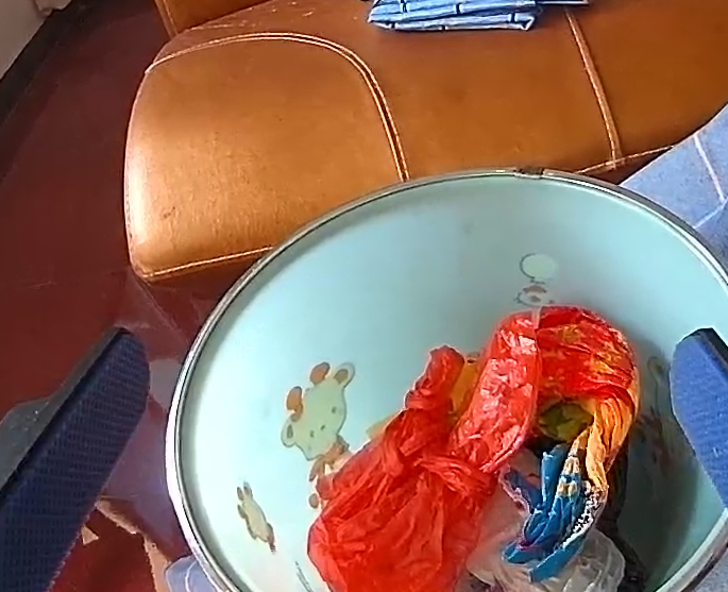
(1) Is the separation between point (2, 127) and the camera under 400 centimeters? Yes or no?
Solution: yes
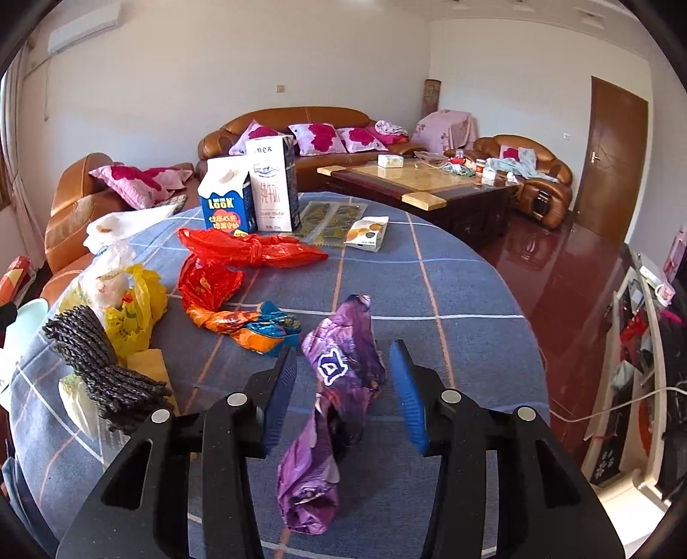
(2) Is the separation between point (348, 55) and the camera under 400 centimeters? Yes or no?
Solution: yes
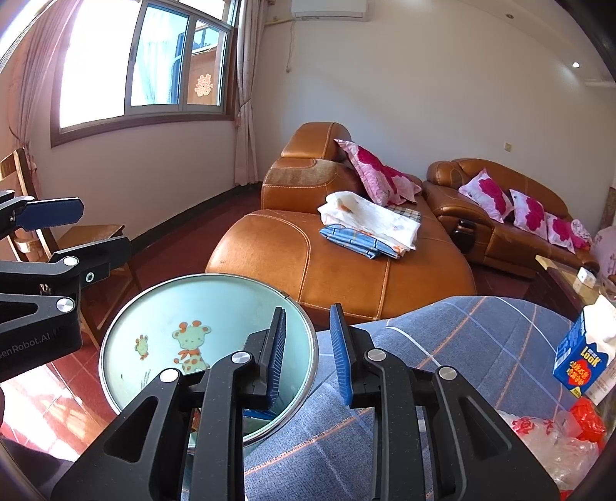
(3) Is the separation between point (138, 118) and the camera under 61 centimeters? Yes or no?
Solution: no
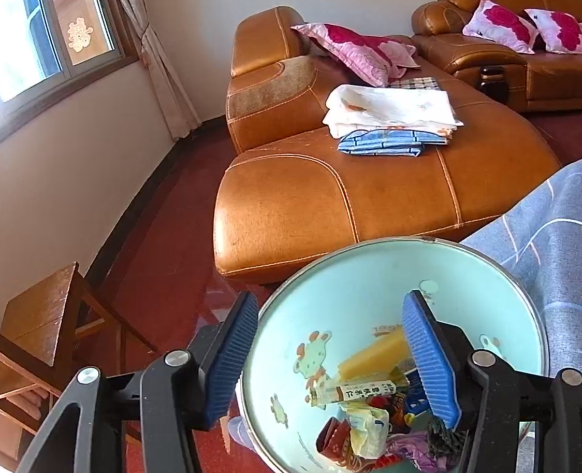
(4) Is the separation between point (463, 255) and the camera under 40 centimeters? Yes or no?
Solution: yes
